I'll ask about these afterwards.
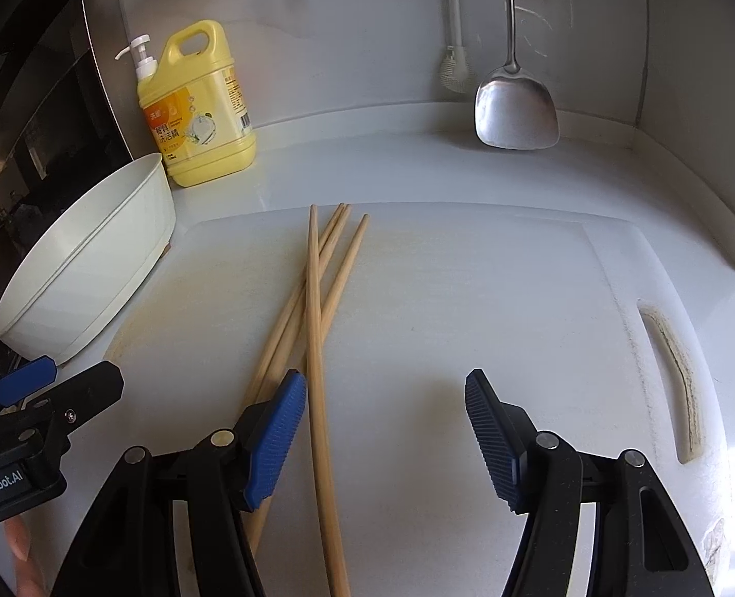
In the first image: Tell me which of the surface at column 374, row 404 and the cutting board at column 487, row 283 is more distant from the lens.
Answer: the cutting board at column 487, row 283
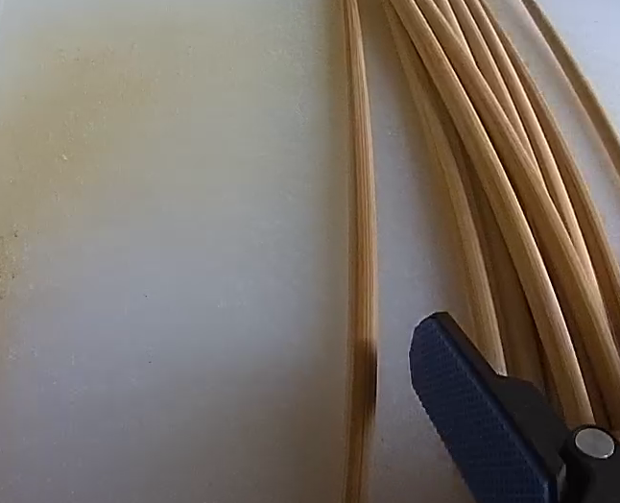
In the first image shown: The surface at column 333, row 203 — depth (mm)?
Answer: 258 mm
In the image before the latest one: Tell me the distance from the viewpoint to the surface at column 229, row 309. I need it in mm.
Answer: 178 mm
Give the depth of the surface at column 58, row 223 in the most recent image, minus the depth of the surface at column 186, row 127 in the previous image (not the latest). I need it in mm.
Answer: -170 mm
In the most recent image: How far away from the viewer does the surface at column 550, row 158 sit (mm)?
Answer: 165 mm
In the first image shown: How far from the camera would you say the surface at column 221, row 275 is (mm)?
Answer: 203 mm
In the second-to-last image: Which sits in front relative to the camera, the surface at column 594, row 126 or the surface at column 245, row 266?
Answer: the surface at column 245, row 266
